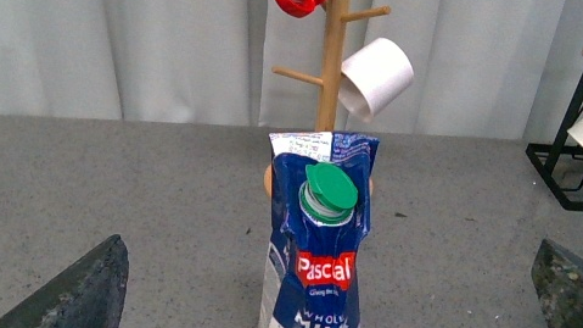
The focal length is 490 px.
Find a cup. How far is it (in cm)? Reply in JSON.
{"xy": [377, 72], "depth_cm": 50.2}
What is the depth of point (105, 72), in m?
0.66
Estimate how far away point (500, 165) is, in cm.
65.5
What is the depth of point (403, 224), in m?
0.54
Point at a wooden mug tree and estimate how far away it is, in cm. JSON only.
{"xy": [337, 5], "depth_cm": 45.7}
